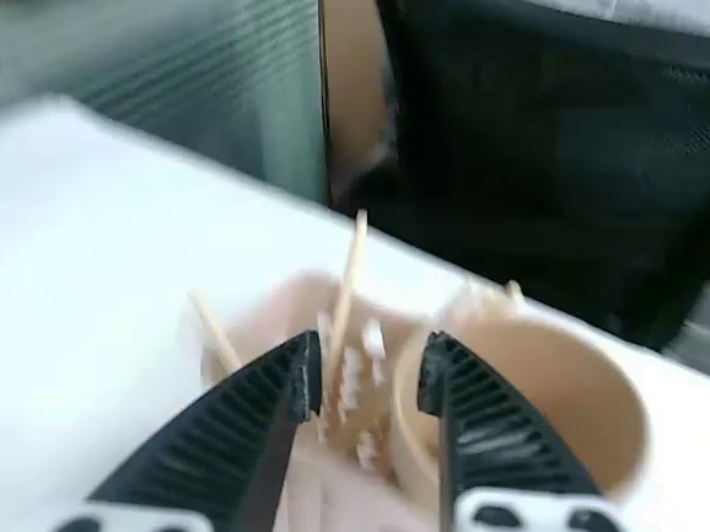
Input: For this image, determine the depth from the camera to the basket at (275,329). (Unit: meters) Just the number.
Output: 0.235
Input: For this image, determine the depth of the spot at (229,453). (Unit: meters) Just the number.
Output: 0.093
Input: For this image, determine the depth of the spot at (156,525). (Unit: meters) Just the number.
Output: 0.073
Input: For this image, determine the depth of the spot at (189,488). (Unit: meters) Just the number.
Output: 0.084
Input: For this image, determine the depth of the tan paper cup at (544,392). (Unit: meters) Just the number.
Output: 0.213
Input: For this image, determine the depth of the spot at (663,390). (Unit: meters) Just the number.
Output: 0.378
